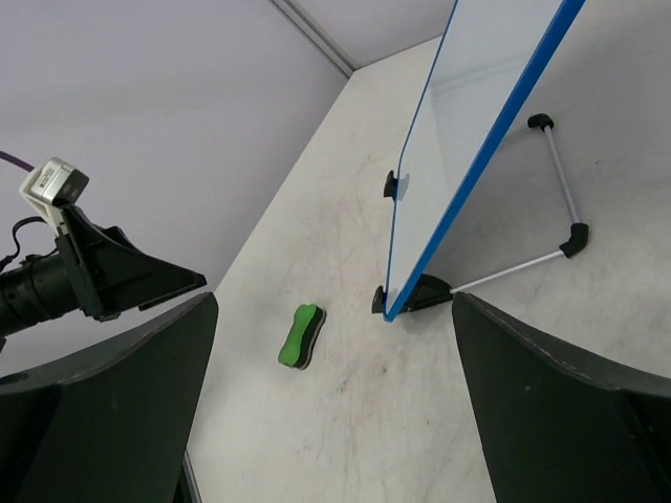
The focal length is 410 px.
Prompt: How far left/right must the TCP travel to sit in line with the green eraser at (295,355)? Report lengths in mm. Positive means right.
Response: -43

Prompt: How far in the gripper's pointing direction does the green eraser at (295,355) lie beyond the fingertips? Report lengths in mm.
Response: 115

